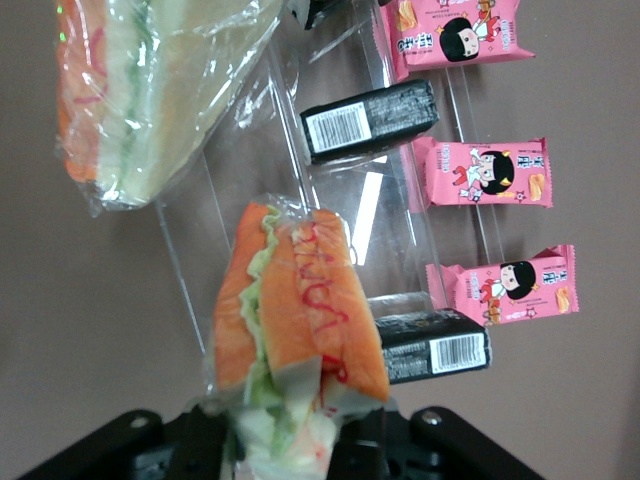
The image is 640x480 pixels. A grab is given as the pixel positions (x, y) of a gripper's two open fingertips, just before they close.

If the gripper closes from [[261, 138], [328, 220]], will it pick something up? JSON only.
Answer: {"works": false, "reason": "slips"}

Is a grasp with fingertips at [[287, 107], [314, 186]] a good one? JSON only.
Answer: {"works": true}

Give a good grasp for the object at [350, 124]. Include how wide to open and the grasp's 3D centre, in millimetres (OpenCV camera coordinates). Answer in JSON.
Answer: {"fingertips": [[345, 88], [368, 174]], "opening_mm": 54, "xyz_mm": [20, -67, 236]}

